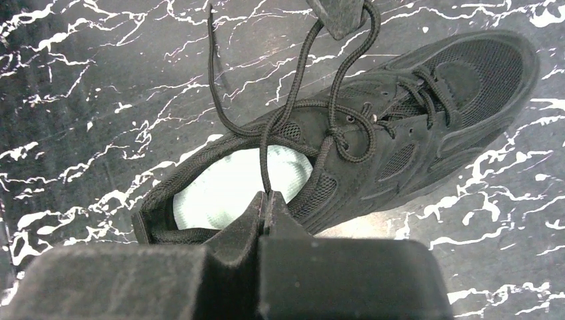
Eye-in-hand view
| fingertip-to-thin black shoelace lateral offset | right: 5.3 cm |
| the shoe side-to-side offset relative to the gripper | right: 6.4 cm |
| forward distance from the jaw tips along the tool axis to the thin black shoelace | 2.7 cm |
